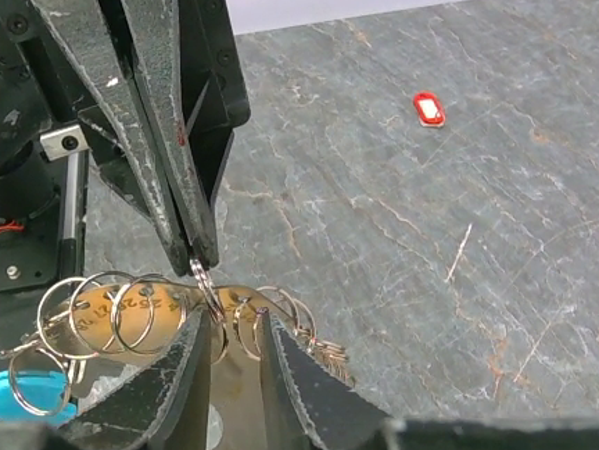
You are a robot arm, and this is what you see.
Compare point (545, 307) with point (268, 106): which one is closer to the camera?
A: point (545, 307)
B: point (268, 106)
A
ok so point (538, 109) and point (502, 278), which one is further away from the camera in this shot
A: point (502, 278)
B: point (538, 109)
B
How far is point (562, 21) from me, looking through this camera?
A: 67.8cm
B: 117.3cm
A
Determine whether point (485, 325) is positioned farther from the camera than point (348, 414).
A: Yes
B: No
A
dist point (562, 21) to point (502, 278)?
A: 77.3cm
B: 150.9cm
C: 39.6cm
C
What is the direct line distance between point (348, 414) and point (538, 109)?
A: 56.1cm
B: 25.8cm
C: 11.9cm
A
